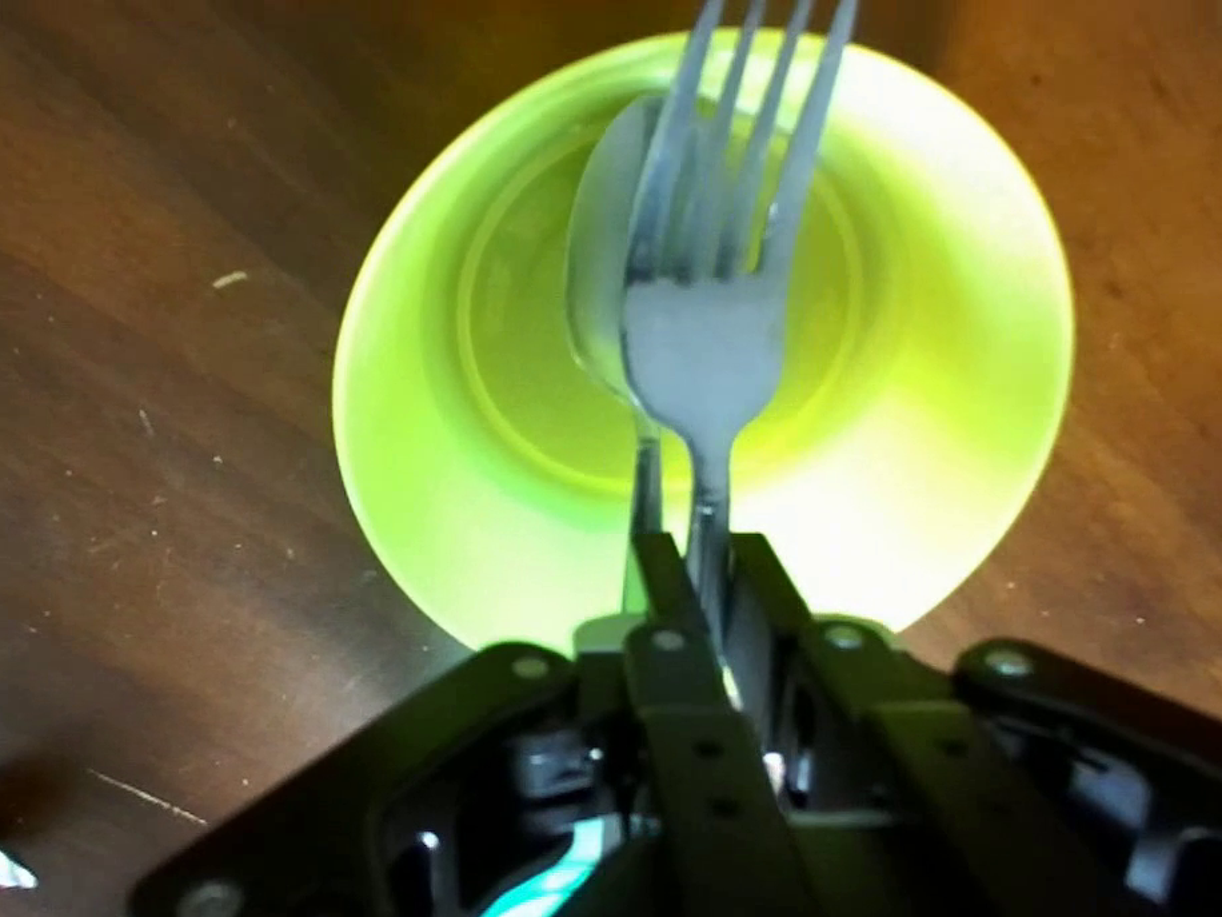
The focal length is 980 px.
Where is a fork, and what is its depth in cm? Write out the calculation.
Position in the image: (707, 284)
Opposite edges: (628, 287), (784, 320)
Apparent span = √((784 − 628)² + (320 − 287)²) = 159 px
Actual span ≈ 2.7 cm
Depth = focal length × actual span ÷ apparent span = 980 × 2.7 ÷ 159 = 16.6 cm
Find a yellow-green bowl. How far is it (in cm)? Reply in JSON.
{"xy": [890, 455], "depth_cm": 19.4}
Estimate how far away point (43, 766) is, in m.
0.271
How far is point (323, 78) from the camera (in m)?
0.175
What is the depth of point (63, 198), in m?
0.186
